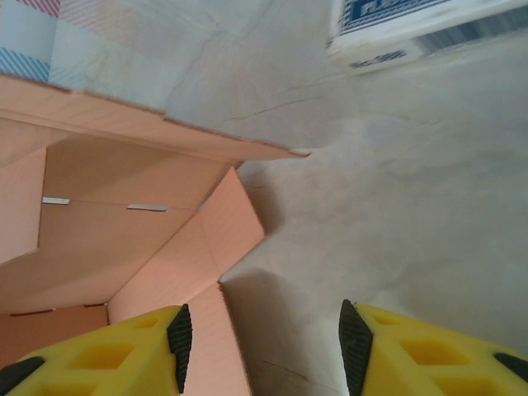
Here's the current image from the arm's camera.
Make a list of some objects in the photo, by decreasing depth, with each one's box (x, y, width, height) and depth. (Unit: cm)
- open cardboard box: [0, 75, 303, 321], 15.1 cm
- white and blue box: [328, 0, 200, 74], 9.7 cm

